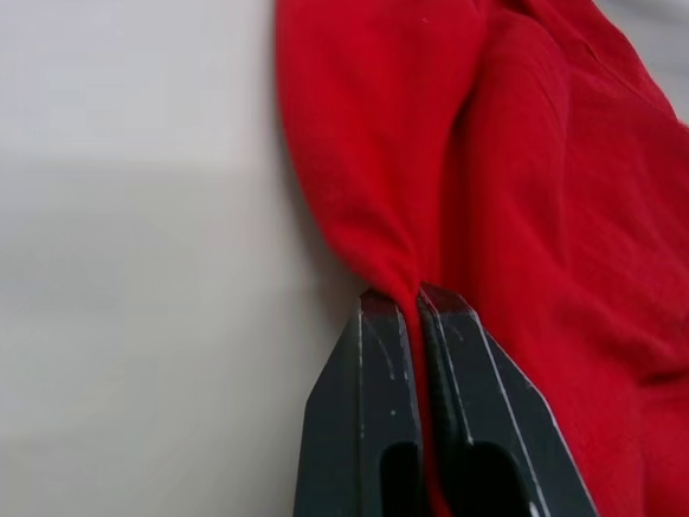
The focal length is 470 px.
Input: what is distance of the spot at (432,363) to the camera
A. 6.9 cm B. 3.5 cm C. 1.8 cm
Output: A
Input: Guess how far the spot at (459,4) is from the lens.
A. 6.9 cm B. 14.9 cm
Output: B
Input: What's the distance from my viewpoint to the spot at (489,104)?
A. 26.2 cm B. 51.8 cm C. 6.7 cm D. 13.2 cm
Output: D
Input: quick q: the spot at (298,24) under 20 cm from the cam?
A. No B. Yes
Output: B
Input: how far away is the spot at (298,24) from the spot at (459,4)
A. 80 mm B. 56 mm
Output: B
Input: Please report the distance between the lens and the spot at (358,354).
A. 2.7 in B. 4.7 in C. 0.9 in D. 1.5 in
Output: A
